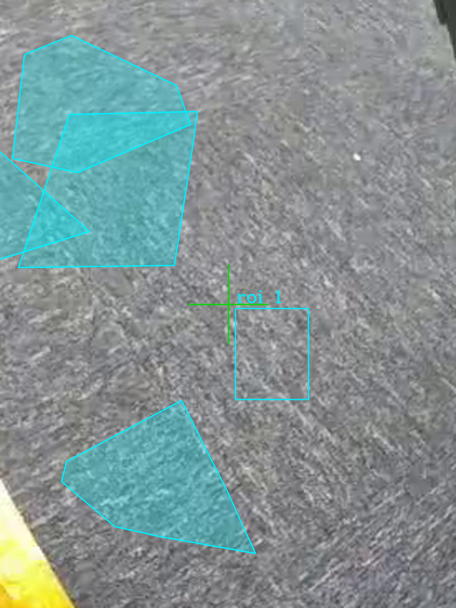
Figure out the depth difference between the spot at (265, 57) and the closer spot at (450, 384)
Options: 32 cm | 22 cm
22 cm
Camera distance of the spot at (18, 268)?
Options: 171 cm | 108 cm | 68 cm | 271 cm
68 cm
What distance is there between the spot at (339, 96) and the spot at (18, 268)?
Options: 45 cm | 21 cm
45 cm
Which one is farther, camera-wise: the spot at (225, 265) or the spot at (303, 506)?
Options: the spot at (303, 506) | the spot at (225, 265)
the spot at (225, 265)
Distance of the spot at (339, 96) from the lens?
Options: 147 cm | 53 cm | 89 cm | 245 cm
89 cm
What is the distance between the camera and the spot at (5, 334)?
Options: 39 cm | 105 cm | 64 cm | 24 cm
64 cm
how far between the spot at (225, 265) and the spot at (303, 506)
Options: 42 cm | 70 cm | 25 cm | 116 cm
25 cm
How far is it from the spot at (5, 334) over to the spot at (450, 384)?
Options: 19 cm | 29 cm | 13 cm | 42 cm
42 cm
